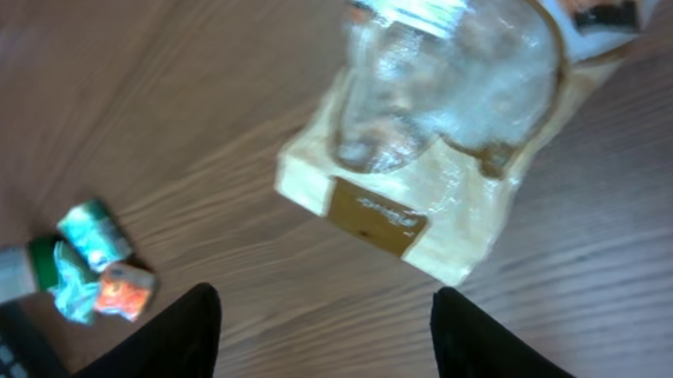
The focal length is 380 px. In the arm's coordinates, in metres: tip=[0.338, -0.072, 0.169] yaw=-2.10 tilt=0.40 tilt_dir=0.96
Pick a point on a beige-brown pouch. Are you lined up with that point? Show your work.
Beige-brown pouch: at (406, 160)
Going straight down, the gripper lands at: (433, 129)
Gap right in the picture: about -0.014 m
Gap up in the picture: about -0.022 m
Picture right, in the arm's axes = (cos(yaw), sin(yaw)) = (cos(-2.10), sin(-2.10)) = (-0.505, -0.863)
Picture up, in the arm's axes = (-sin(yaw), cos(yaw)) = (0.863, -0.505)
Move = gap right * picture right + gap up * picture up = -0.014 * (-0.505, -0.863) + (-0.022) * (0.863, -0.505) = (-0.012, 0.023) m
New position = tip + move = (0.338, -0.072) + (-0.012, 0.023) = (0.326, -0.049) m
Length of the move = sqrt((-0.012)^2 + 0.023^2) = 0.026 m
Lined up (within 0.02 m)? 0.026 >= 0.02, so no
